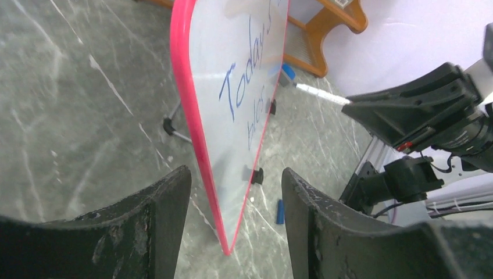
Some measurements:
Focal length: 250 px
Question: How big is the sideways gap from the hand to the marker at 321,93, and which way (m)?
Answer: 0.099m right

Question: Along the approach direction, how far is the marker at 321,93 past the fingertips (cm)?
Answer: 16.5cm

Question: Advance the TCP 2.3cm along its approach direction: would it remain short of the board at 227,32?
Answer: yes

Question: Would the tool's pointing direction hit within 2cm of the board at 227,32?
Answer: no

